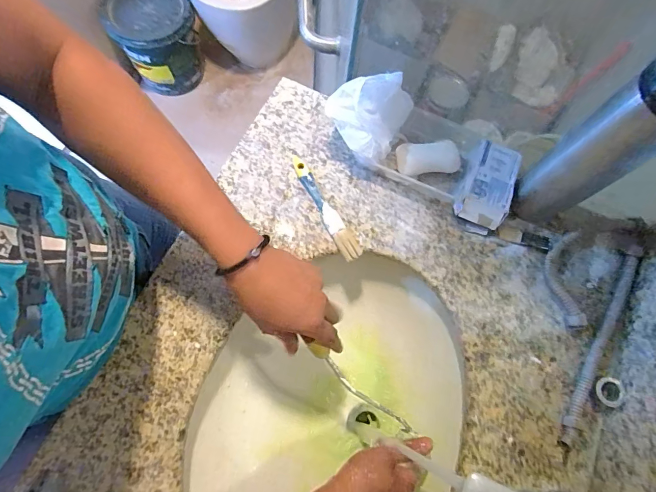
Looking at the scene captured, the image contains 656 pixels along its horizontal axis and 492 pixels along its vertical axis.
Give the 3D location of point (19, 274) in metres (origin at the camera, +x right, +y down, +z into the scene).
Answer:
(-0.201, 0.018, 0.248)

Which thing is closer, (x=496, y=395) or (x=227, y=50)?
(x=496, y=395)

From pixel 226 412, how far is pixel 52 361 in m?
0.298

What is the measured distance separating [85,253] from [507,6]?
165.5cm

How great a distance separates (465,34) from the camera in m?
1.518

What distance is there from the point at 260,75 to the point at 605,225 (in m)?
1.500

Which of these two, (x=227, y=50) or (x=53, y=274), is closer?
(x=53, y=274)

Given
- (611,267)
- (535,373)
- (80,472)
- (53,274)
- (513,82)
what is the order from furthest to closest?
(513,82) → (611,267) → (535,373) → (80,472) → (53,274)

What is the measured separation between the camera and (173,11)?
4.448ft

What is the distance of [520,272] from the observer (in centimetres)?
52.7

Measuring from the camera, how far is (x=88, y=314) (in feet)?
1.042

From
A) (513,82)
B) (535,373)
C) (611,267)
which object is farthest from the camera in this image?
(513,82)

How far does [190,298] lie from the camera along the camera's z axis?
1.622ft

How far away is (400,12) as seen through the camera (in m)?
1.562

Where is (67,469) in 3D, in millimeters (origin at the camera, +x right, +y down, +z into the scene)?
(-293, 251, 428)

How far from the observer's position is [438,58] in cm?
162.3

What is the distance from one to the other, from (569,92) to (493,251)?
1.354m

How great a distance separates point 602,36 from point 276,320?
1.617 metres

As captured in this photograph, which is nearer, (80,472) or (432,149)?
(80,472)

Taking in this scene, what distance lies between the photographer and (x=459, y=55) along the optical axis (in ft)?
5.233

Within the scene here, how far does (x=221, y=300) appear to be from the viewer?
49.4cm

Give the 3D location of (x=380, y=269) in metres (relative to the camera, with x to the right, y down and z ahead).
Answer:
(0.080, 0.035, 0.578)

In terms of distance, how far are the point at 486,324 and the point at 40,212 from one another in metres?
0.493
